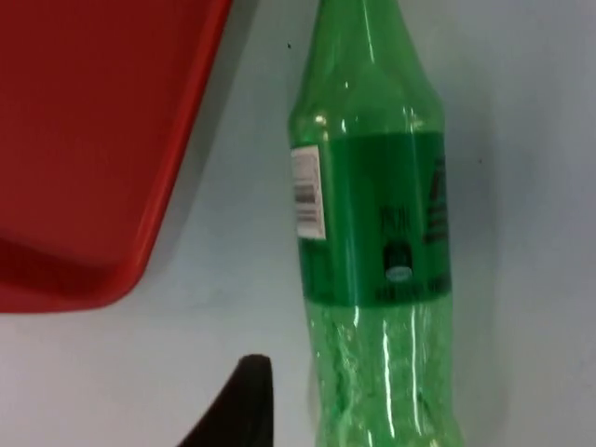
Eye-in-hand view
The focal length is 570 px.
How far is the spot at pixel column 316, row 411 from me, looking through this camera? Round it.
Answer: About 0.27 meters
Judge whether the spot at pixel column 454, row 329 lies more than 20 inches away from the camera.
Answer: No
